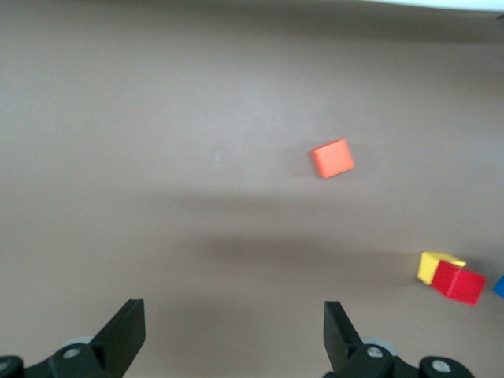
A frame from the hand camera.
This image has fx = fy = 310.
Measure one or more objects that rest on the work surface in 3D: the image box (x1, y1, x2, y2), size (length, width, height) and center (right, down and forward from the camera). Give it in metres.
red cube: [432, 261, 487, 306], [0.051, 0.045, 0.109], [0.330, 0.145, 0.514] m

